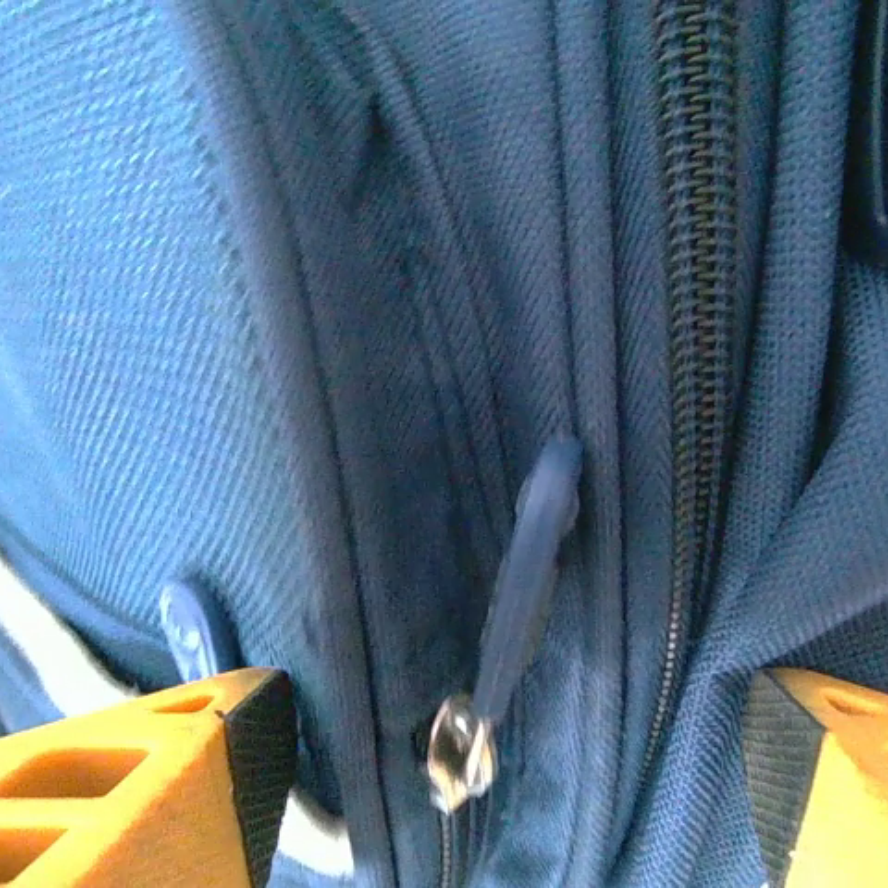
Would a left-to-right scan of this photo reach the zipper track at (692, 28) before the metal zipper slider at (463, 757)?
[A] no [B] yes
Answer:
A
To close the gap between the metal zipper slider at (463, 757) and the zipper track at (692, 28) by moving only the zipper track at (692, 28), which way should the arm slide it in the image, left or right?
[A] right [B] left
Answer:
B
